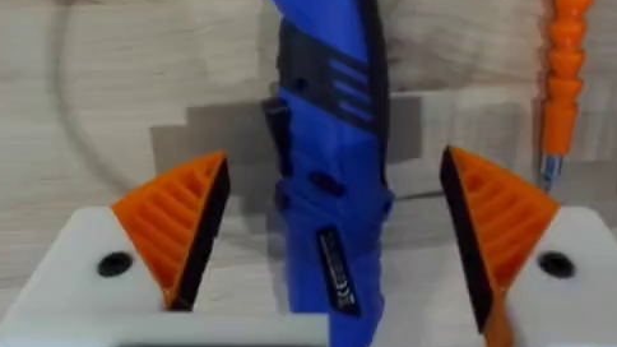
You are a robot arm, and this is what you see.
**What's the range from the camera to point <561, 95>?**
~221 mm

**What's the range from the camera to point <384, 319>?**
~283 mm

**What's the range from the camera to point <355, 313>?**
~222 mm

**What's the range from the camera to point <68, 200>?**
~229 mm

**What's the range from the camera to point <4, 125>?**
~210 mm

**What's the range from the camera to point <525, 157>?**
~248 mm

